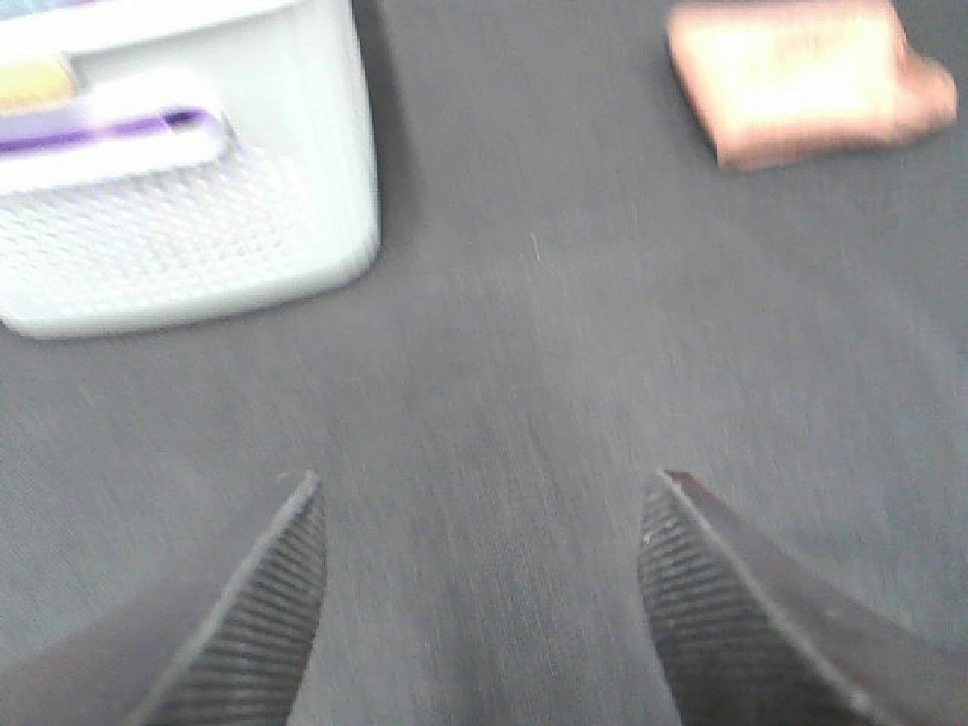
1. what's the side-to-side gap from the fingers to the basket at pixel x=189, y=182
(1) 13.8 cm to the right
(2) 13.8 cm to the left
(2)
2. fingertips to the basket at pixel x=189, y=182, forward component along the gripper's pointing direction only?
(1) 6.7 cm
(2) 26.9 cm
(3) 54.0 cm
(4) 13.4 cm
(2)
